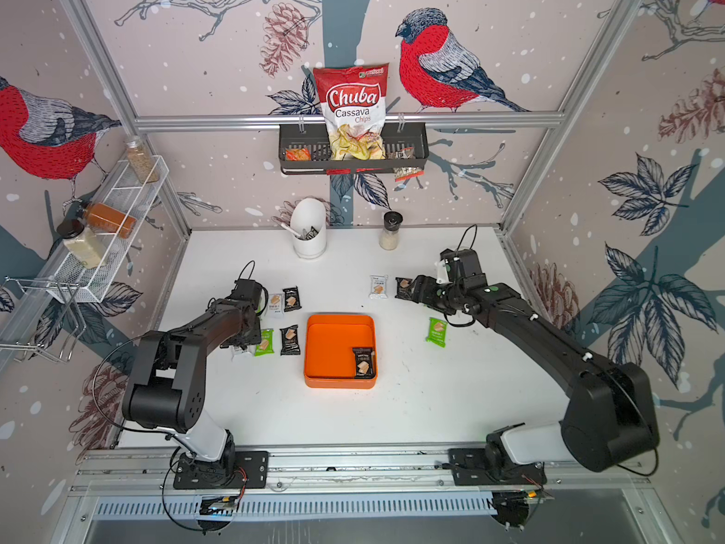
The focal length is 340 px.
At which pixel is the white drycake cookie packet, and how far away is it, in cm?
(379, 282), 105.5 cm
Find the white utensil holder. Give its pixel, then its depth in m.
(308, 216), 1.086 m
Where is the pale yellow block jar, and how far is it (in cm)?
(79, 239), 65.7 cm
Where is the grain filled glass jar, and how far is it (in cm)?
(147, 172), 86.3 cm
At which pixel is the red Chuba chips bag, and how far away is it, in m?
(353, 98), 0.818 m
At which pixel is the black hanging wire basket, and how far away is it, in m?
(303, 148), 0.923 m
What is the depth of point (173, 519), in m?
0.691
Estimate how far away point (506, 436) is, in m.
0.637
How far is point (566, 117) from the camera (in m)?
0.917
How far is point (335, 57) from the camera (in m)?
0.857
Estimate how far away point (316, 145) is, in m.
0.960
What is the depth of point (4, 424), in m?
0.595
